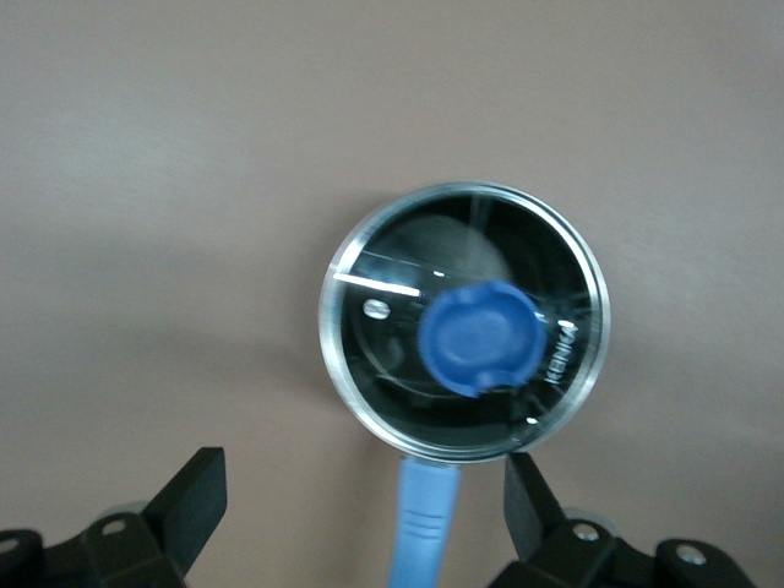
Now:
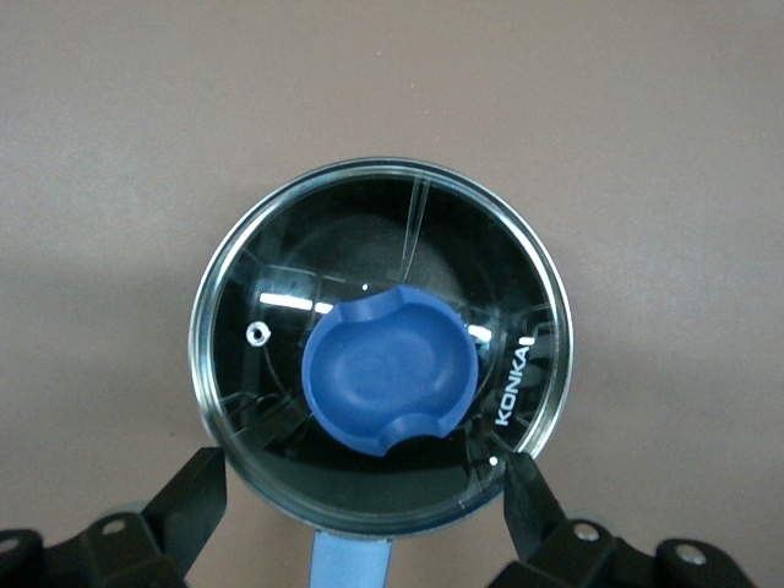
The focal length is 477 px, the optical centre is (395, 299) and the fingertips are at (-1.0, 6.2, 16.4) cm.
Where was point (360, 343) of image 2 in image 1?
[461, 319]
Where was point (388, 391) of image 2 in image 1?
[478, 353]
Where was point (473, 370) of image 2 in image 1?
[540, 342]
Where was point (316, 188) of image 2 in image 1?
[419, 201]
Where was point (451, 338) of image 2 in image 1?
[525, 319]
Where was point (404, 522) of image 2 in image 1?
[471, 452]
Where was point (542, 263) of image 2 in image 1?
[587, 264]
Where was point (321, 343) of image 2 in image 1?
[436, 319]
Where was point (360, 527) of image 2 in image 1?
[438, 454]
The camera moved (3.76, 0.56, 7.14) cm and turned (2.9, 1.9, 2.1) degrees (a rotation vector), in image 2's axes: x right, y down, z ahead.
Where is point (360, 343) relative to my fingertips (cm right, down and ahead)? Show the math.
Same point in image 1: (461, 319)
Lens distortion: small
Corrected for the turn = (461, 319) rotated by (-2.9, -1.9, -2.1) degrees = (446, 341)
Shift in x = 446 - 360 = 86 px
Pixels from centre = 446 - 395 = 51 px
Depth = (focal length × move right - pixels from centre × move ahead) / shift = (477 × 3.76 - 51 × 7.14) / 86 = (1793.52 - 364.14) / 86 = 1429.38 / 86 = 16.6 cm
Right of the camera = (x - centre x) × depth / focal length = (360 - 395) × 16.6 / 477 = -1.2 cm
Down from the camera = (y - centre y) × depth / focal length = (343 - 299) × 16.6 / 477 = 1.5 cm
From the fingertips = (right, down, depth) - fingertips = (-1.2, 1.5, 16.6) - (-1.0, 6.2, 16.4) = (-0.2, -4.7, 0.2) cm
Would the fingertips close on that exact spot? no
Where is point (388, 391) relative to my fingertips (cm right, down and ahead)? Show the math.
Same point in image 1: (478, 353)
Lens distortion: small
Corrected for the turn = (478, 353) rotated by (-2.9, -1.9, -2.1) degrees = (465, 374)
Shift in x = 465 - 388 = 77 px
Pixels from centre = 465 - 395 = 70 px
Depth = (focal length × move right - pixels from centre × move ahead) / shift = (477 × 3.76 - 70 × 7.14) / 77 = (1793.52 - 499.8) / 77 = 1293.72 / 77 = 16.8 cm
Right of the camera = (x - centre x) × depth / focal length = (388 - 395) × 16.8 / 477 = -0.2 cm
Down from the camera = (y - centre y) × depth / focal length = (391 - 299) × 16.8 / 477 = 3.2 cm
From the fingertips = (right, down, depth) - fingertips = (-0.2, 3.2, 16.8) - (-1.0, 6.2, 16.4) = (0.8, -3.0, 0.4) cm
Would the fingertips close on that exact spot? no
